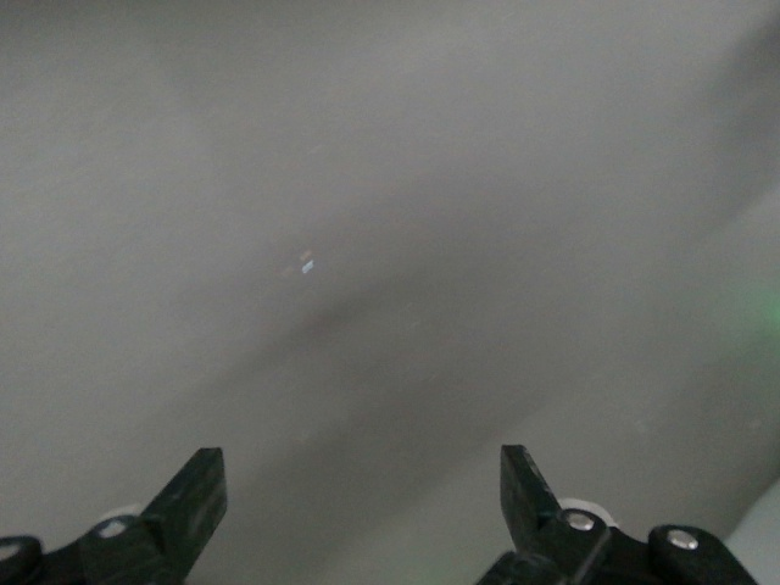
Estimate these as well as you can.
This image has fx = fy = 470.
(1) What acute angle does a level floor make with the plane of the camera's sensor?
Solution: 25 deg
